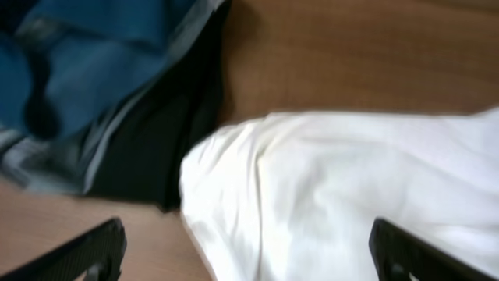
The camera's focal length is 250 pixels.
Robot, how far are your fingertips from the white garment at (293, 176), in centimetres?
14.0 centimetres

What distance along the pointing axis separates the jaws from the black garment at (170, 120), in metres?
0.131 metres

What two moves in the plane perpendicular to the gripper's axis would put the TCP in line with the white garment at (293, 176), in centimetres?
4.0 centimetres right / 5.7 centimetres down

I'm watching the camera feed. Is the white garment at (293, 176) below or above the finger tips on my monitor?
Above

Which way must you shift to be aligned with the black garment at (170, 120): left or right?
Left

